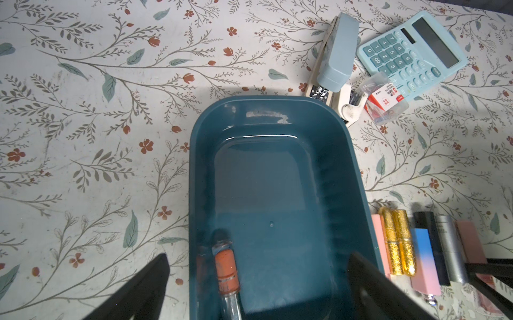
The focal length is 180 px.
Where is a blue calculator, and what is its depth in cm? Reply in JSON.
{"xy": [415, 52], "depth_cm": 31.2}
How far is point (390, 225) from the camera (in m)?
0.225
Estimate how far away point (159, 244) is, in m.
0.193
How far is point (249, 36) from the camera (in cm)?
29.1
